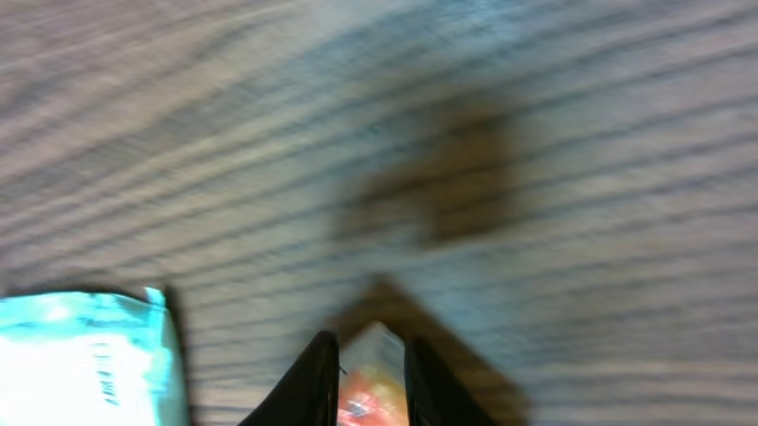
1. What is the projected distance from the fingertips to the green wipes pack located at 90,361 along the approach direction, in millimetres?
Still 24mm.
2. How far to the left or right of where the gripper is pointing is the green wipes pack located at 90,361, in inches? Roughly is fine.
It's 4in to the left.
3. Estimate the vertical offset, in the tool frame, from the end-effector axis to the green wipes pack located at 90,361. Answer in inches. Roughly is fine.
Go 1in down.
